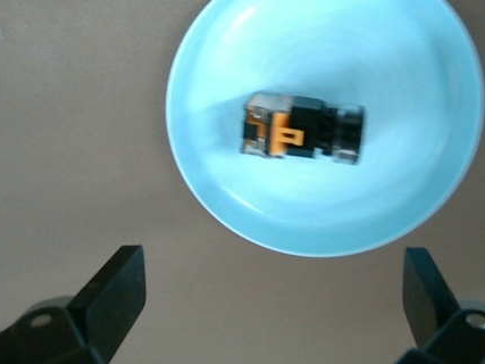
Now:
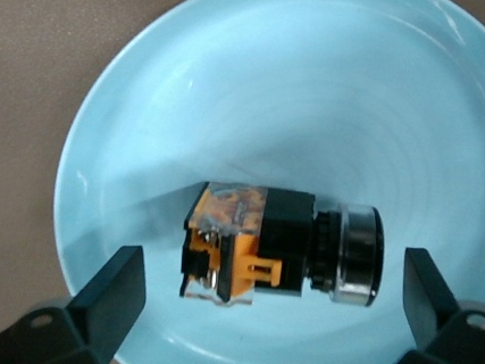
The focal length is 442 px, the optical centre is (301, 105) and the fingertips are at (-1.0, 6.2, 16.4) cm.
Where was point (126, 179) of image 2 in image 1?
[207, 88]
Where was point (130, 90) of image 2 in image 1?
[210, 31]
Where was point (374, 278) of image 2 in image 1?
[357, 145]
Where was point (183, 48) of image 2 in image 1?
[243, 5]
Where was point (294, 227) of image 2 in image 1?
[312, 111]
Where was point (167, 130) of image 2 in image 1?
[232, 57]
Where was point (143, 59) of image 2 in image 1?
[219, 11]
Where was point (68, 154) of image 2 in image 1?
[175, 69]
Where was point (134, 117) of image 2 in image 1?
[212, 49]
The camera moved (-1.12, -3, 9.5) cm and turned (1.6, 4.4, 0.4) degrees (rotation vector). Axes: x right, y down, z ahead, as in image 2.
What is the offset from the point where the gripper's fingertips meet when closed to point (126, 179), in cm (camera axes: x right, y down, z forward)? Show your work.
Match in image 1: (207, 88)
Lens distortion: small
Without the rotation = (207, 88) rotated by (-1.6, -4.4, -0.4) degrees = (171, 101)
Shift in y = 101 − 179 = -78 px
Pixels from centre = 101 − 105 = -4 px
Depth = (focal length × move down − pixels from centre × move ahead) / shift = (442 × (-3) − (-4) × 9.5) / (-78) = (-1326 − (-38)) / (-78) = -1288 / (-78) = 16.5 cm
Right of the camera = (x − centre x) × depth / focal length = (126 − 301) × 16.5 / 442 = -6.5 cm
Down from the camera = (y − centre y) × depth / focal length = (179 − 105) × 16.5 / 442 = 2.8 cm
From the fingertips = (right, down, depth) − fingertips = (-6.5, 2.8, 16.5) − (-1.0, 6.2, 16.4) = (-5.5, -3.4, 0.1) cm
Between the fingers? no
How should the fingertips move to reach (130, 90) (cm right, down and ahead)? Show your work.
Match in image 1: (210, 31)
Lens distortion: small
Without the rotation = (210, 31) rotated by (-1.6, -4.4, -0.4) degrees = (174, 43)
Shift in y = 43 − 90 = -47 px
Pixels from centre = 43 − 105 = -62 px
Depth = (focal length × move down − pixels from centre × move ahead) / shift = (442 × (-3) − (-62) × 9.5) / (-47) = (-1326 − (-589)) / (-47) = -737 / (-47) = 15.7 cm
Right of the camera = (x − centre x) × depth / focal length = (130 − 301) × 15.7 / 442 = -6.1 cm
Down from the camera = (y − centre y) × depth / focal length = (90 − 105) × 15.7 / 442 = -0.5 cm
From the fingertips = (right, down, depth) − fingertips = (-6.1, -0.5, 15.7) − (-1.0, 6.2, 16.4) = (-5.1, -6.7, -0.7) cm
Between the fingers? no
